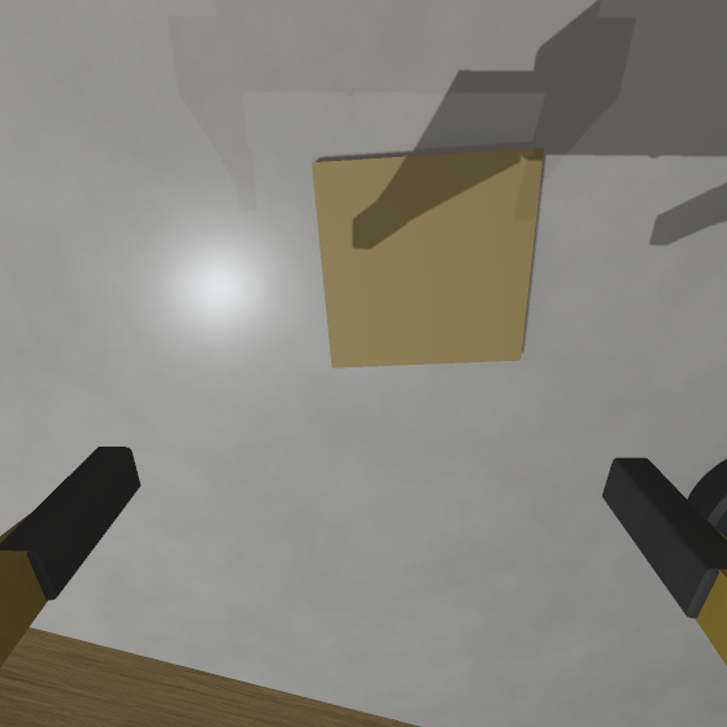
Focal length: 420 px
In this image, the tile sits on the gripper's right.
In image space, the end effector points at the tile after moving up.
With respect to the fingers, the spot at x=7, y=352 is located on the left.
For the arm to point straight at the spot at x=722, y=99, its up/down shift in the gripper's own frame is 9.0 cm up.
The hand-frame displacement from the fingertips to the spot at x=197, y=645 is 13.3 cm to the left, 27.3 cm down and 13.0 cm forward.
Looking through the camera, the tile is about 19.2 cm away.
